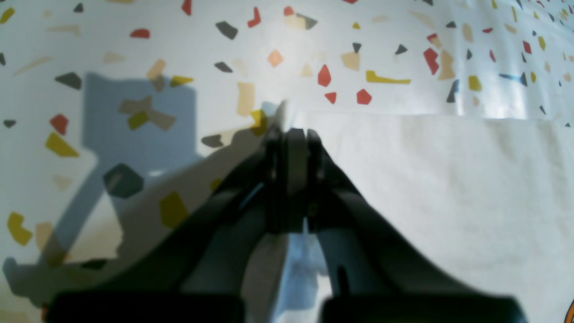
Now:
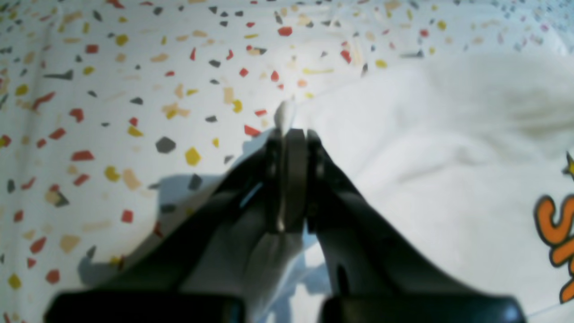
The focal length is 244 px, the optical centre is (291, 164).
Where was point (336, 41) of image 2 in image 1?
[422, 30]
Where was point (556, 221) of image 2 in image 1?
out of view
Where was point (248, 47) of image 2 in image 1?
[287, 11]
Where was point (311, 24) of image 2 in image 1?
out of view
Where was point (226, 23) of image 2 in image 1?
out of view
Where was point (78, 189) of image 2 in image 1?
out of view
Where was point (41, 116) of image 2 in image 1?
out of view
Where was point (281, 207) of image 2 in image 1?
moved
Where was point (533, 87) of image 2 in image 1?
out of view
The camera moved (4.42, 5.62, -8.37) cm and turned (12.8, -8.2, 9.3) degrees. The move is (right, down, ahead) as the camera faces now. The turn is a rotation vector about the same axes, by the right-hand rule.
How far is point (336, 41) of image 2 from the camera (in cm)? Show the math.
Same point in image 1: (422, 30)
Lens distortion: small
Without the rotation = (422, 30) rotated by (-12.8, 8.2, -9.3) degrees = (435, 65)
Disparity in x = 435 - 336 = 99 px
Pixels from centre = 435 - 291 = 144 px
Depth = (focal length × move right - pixels from centre × move ahead) / disparity = (244 × 4.42 - 144 × (-8.37)) / 99 = (1078.48 - (-1205.28)) / 99 = 2283.76 / 99 = 23.1 cm
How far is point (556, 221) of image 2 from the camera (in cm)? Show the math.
Same point in image 1: out of view, so can't triangulate
Depth by eye ≈ 18.3 cm
